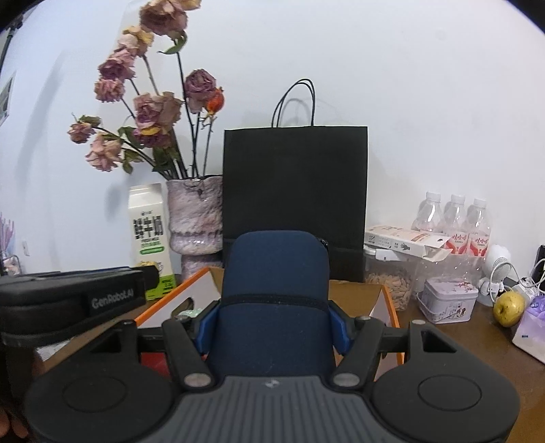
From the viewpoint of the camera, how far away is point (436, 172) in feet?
1.43

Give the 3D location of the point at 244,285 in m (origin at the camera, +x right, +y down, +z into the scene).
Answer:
(-0.015, 0.021, 0.132)

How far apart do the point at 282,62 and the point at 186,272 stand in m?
0.50

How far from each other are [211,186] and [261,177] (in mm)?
100

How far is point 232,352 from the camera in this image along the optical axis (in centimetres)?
10.5

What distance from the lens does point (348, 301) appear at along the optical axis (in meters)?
0.42

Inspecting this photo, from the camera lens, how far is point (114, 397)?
4.2 centimetres

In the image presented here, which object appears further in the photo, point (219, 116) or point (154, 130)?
point (219, 116)

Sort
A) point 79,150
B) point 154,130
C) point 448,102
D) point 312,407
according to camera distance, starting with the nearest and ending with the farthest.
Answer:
point 312,407 < point 154,130 < point 448,102 < point 79,150

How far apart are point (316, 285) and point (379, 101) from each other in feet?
1.55

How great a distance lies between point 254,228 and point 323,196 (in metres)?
0.14

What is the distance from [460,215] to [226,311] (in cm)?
53.5

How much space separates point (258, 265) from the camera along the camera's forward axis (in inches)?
5.54

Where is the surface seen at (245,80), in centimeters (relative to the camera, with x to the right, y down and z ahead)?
(-6.1, -36.5, 47.4)

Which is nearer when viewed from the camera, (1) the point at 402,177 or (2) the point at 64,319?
(2) the point at 64,319

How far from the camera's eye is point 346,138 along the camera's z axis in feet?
1.18

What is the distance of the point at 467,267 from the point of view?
0.42m

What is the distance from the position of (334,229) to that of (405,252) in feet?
0.42

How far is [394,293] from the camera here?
426 millimetres

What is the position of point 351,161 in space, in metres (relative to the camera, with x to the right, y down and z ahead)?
(0.122, -0.132, 0.367)

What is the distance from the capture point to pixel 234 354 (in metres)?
0.10

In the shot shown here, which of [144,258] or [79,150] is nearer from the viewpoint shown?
[144,258]

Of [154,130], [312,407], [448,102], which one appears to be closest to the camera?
[312,407]
